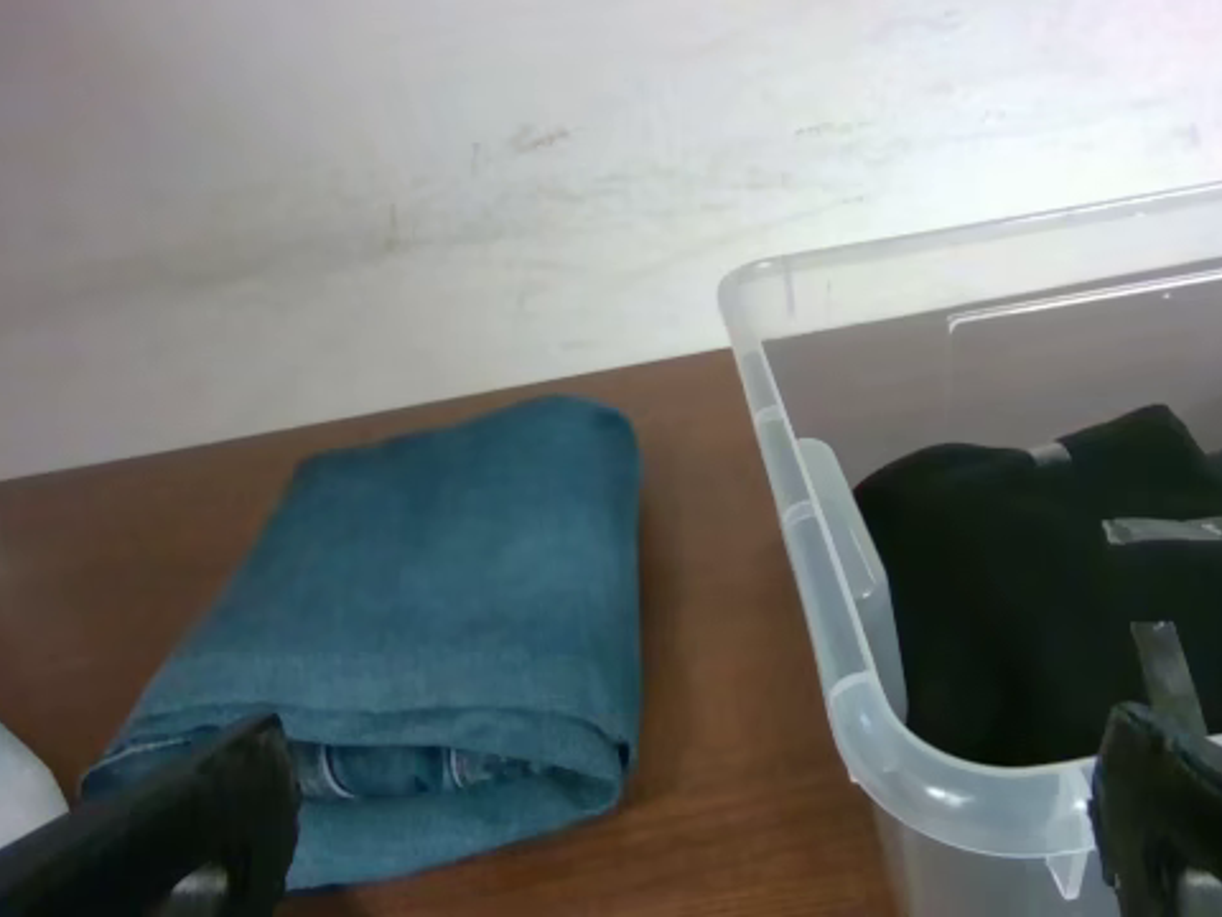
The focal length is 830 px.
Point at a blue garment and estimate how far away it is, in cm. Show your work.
Pixel: (421, 625)
Edge pixels: (125, 725), (638, 594)
Apparent span = √((638 − 125)² + (725 − 594)²) = 529 px
Real span ≈ 19.3 cm
Depth = focal length × real span ÷ apparent span = 830 × 19.3 ÷ 529 = 30.3 cm
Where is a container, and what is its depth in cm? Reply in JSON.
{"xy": [991, 332], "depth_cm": 36.9}
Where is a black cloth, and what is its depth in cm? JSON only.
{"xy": [1019, 597], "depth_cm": 24.8}
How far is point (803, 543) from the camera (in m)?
0.188
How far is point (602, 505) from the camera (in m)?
0.385
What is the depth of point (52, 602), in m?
0.473
